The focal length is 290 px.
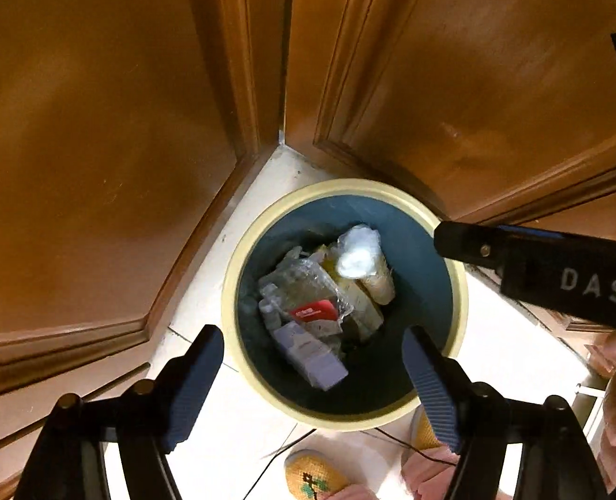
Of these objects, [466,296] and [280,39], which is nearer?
[280,39]

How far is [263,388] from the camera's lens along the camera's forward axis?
236 mm

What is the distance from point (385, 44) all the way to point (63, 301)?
1.012 ft

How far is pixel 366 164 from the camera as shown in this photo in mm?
385

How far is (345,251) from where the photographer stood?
1.190 ft

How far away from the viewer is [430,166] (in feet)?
0.995

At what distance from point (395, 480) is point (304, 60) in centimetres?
73.1

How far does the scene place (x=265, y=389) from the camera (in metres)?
0.236

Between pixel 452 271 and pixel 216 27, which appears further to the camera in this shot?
pixel 452 271

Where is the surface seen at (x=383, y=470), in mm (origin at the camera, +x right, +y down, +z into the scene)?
(153, 448, 451)

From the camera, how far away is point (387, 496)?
0.441 m

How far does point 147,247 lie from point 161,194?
0.057 metres

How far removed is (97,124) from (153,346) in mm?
353

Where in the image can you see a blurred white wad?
[358,254]

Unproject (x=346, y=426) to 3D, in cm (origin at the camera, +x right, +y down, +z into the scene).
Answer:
(3.5, 16.1, 22.9)

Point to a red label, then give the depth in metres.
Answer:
(317, 312), 0.358 metres

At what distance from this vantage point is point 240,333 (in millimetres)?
267

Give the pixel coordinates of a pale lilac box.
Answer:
[311, 355]

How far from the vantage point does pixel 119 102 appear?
0.378ft

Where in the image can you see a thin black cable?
(254, 486)

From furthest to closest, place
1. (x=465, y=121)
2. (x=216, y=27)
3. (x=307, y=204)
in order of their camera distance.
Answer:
(x=307, y=204), (x=465, y=121), (x=216, y=27)
